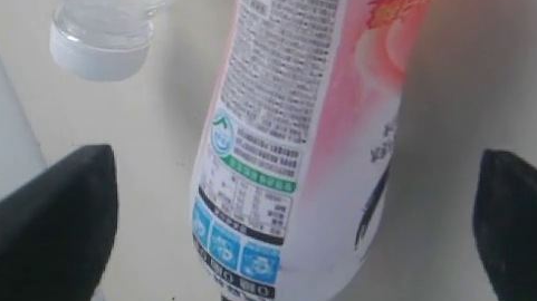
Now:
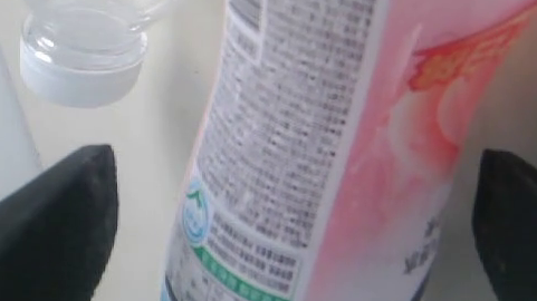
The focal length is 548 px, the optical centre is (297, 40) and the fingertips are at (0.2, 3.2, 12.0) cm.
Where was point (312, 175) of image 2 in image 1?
[307, 91]
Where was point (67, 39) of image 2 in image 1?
[92, 24]
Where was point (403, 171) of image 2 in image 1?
[366, 85]
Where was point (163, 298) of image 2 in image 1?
[197, 204]
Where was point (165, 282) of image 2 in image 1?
[199, 191]
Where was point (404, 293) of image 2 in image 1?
[372, 178]
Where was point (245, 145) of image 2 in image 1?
[259, 76]
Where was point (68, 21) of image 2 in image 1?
[92, 10]
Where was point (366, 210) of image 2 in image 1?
[343, 114]
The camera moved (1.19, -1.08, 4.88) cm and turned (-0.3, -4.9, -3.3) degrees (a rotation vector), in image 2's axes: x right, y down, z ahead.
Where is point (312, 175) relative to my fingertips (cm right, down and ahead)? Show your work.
In image 1: (307, 91)
Lens distortion: small
Corrected for the turn = (307, 91) rotated by (0.3, 4.9, 3.3) degrees = (351, 90)
Parallax in y = 90 - 175 = -85 px
Pixels from centre = 90 - 40 = 50 px
Depth = (focal length * move down - pixels from centre * move ahead) / parallax = (548 * (-1.08) - 50 * 4.88) / (-85) = (-591.84 - 244) / (-85) = -835.84 / (-85) = 9.8 cm
Right of the camera = (x - centre x) * depth / focal length = (312 - 297) * 9.8 / 548 = 0.3 cm
Down from the camera = (y - centre y) * depth / focal length = (175 - 40) * 9.8 / 548 = 2.4 cm
Offset = (right, down, depth) - fingertips = (0.3, 2.4, 9.8) - (0.2, 3.2, 12.0) = (0.1, -0.8, -2.2) cm
If I closed now, would that point be between the fingertips? maybe
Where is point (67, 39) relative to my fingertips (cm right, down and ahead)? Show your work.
In image 1: (92, 24)
Lens distortion: small
Corrected for the turn = (92, 24) rotated by (0.3, 4.9, 3.3) degrees = (145, 11)
Parallax in x = 145 - 67 = 78 px
Pixels from centre = 145 - 297 = -152 px
Depth = (focal length * move right - pixels from centre * move ahead) / parallax = (548 * 1.19 - (-152) * 4.88) / 78 = (652.12 - (-741.76)) / 78 = 1393.88 / 78 = 17.9 cm
Right of the camera = (x - centre x) * depth / focal length = (67 - 297) * 17.9 / 548 = -7.5 cm
Down from the camera = (y - centre y) * depth / focal length = (39 - 40) * 17.9 / 548 = 0.0 cm
Offset = (right, down, depth) - fingertips = (-7.5, 0.0, 17.9) - (0.2, 3.2, 12.0) = (-7.7, -3.2, 5.9) cm
If I closed now, would that point be between the fingertips? no
